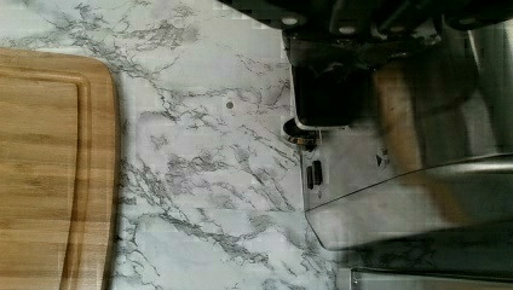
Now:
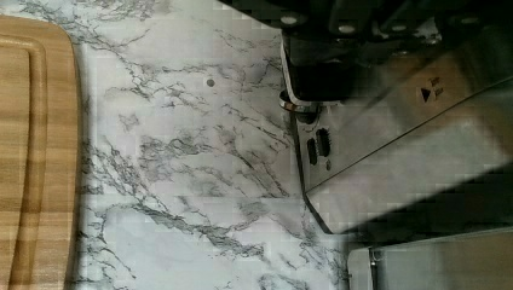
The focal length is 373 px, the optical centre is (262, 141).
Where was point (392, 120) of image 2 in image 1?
[359, 173]
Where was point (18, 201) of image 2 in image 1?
[68, 212]
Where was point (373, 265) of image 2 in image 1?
[354, 282]
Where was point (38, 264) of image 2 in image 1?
[83, 262]
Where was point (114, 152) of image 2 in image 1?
[146, 169]
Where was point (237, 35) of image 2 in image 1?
[257, 59]
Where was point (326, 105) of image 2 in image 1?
[320, 141]
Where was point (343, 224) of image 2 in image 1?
[333, 244]
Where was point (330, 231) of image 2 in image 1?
[325, 247]
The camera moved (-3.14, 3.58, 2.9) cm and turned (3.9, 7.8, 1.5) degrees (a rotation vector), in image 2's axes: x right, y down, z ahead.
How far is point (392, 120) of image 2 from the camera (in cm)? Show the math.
Same point in image 1: (359, 173)
Lens distortion: small
With the camera's turn undone = (359, 173) rotated by (-3.9, -7.8, -1.5) degrees = (308, 196)
Disparity in x = 308 - 392 = -84 px
Pixels from centre = 308 - 262 = 46 px
Depth = (focal length * move right - pixels from centre * move ahead) / disparity = (373 * (-3.14) - 46 * 2.9) / (-84) = (-1171.22 - 133.4) / (-84) = -1304.62 / (-84) = 15.5 cm
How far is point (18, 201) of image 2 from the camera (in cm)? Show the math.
Same point in image 1: (68, 212)
Lens distortion: small
With the camera's turn undone = (68, 212) rotated by (-3.9, -7.8, -1.5) degrees = (-3, 253)
Disparity in y = 253 - 201 = 52 px
Pixels from centre = 253 - 141 = 112 px
Depth = (focal length * move down - pixels from centre * move ahead) / disparity = (373 * 3.58 - 112 * 2.9) / 52 = (1335.34 - 324.8) / 52 = 1010.54 / 52 = 19.4 cm
